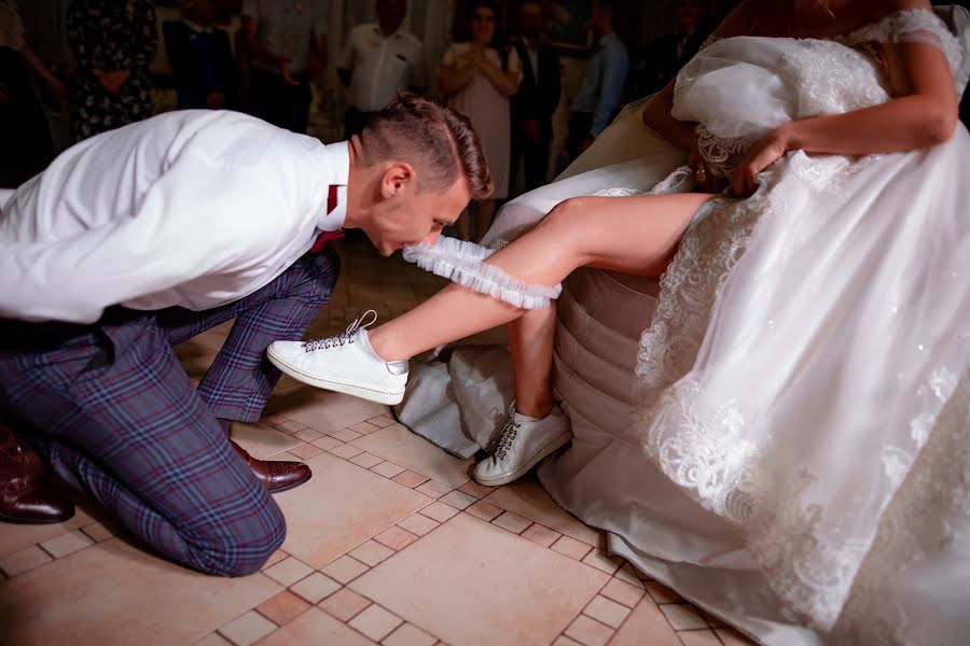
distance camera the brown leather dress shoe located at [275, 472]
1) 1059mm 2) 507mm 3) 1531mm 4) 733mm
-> 3
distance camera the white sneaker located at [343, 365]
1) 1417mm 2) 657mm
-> 1
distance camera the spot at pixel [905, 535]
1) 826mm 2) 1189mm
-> 2
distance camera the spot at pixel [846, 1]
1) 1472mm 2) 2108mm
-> 1
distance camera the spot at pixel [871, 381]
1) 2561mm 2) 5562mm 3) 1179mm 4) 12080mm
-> 3
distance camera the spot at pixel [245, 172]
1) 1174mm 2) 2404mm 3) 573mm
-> 1
